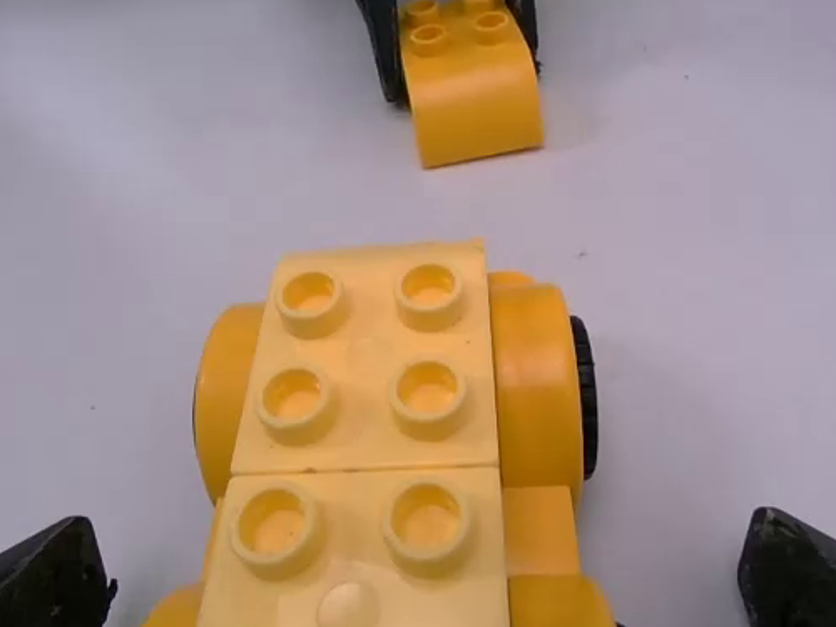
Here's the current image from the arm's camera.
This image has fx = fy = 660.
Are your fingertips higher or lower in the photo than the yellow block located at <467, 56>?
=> lower
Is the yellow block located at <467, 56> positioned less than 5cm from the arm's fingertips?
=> nope
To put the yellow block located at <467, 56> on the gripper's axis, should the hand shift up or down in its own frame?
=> up
